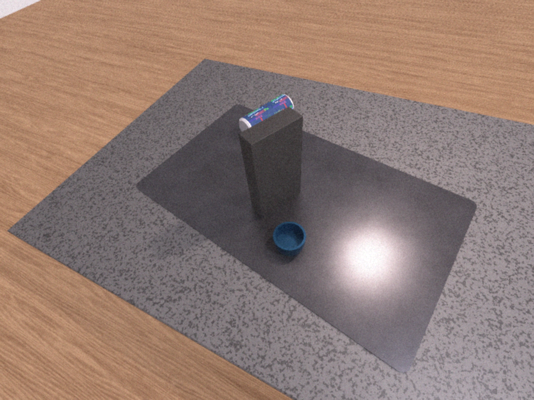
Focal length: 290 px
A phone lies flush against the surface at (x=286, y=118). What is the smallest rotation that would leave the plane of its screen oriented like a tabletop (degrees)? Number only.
1

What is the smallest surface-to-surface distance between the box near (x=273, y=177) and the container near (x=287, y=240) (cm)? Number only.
4.6

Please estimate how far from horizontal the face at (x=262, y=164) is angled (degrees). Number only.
90

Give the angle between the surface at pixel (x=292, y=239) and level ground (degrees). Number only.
0

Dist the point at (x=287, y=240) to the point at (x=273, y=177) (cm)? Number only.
11.4

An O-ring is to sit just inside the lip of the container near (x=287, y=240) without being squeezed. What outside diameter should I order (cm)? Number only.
4.9

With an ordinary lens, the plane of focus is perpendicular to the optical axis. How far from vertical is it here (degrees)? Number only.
53

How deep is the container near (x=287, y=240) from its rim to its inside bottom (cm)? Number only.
2.3

